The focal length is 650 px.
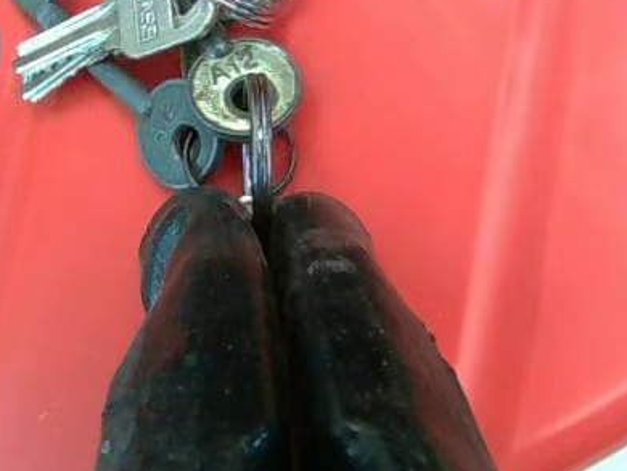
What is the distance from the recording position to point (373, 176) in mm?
112

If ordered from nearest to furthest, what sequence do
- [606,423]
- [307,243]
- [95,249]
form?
[307,243] → [606,423] → [95,249]

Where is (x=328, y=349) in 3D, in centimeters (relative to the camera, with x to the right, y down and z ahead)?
(0.1, 1.1, 6.1)

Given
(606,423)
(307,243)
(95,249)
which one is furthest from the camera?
(95,249)

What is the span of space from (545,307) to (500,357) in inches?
0.40

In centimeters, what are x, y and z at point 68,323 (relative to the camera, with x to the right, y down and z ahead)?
(-4.6, 1.7, 11.8)

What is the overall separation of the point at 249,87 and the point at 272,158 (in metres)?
0.013

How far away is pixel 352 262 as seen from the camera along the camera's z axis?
0.073 m

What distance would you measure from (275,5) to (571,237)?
6.5 centimetres

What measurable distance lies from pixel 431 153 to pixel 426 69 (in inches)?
0.59

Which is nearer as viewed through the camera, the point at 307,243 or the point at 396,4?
the point at 307,243

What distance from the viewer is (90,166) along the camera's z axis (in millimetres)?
124

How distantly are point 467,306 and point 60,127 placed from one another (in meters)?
0.086

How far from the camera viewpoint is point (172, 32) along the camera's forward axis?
0.110 meters

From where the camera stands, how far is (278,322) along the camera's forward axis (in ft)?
0.220

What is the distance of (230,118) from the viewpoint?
4.38 inches

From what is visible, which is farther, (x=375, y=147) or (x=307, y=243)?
(x=375, y=147)

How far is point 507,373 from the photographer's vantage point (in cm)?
10.2

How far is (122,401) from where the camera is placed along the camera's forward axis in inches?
2.33

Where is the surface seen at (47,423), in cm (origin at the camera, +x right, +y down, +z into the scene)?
(-4.9, 3.5, 11.4)

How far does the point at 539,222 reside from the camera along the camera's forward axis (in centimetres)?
10.6
